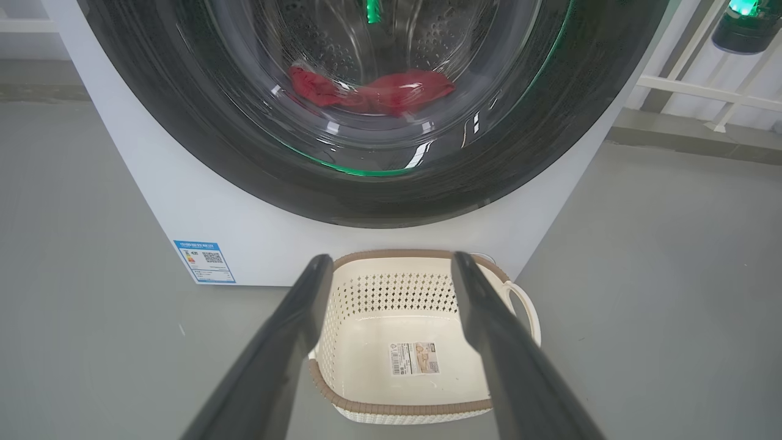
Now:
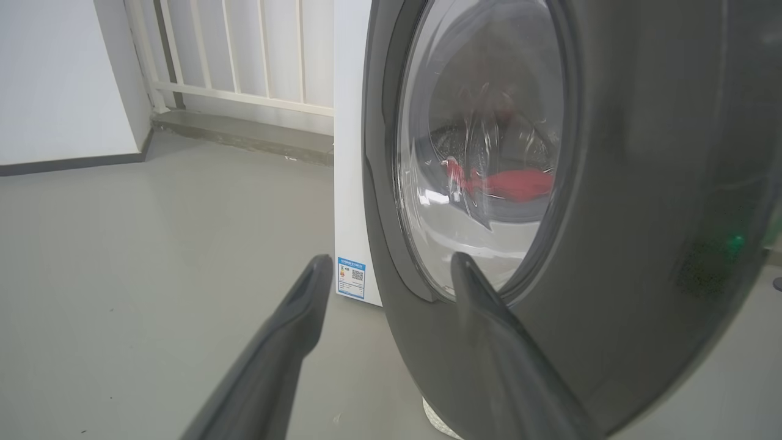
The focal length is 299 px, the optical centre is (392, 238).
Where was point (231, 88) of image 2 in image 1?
out of view
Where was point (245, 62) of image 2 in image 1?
out of view
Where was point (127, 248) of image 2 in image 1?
out of view
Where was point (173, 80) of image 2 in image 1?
out of view
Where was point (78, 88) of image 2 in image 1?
out of view
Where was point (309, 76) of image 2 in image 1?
out of view
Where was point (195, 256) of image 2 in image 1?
out of view
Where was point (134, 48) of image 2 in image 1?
out of view
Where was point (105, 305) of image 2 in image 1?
out of view
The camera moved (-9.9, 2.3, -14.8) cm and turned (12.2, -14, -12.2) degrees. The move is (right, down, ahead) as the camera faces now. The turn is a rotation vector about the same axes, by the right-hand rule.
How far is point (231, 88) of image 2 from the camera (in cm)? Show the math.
Same point in image 1: out of view, so can't triangulate
Depth by eye ~ 140.0 cm
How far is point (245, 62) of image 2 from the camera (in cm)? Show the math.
Same point in image 1: out of view, so can't triangulate
Depth by eye ~ 131.3 cm
